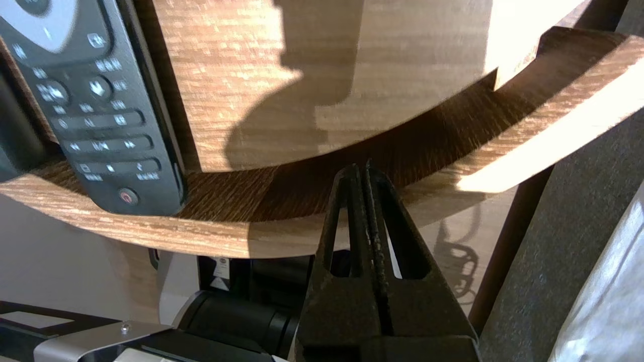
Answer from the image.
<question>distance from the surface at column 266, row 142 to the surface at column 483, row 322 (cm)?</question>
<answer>87.4 centimeters</answer>
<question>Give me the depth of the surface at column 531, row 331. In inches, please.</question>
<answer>21.6 inches</answer>
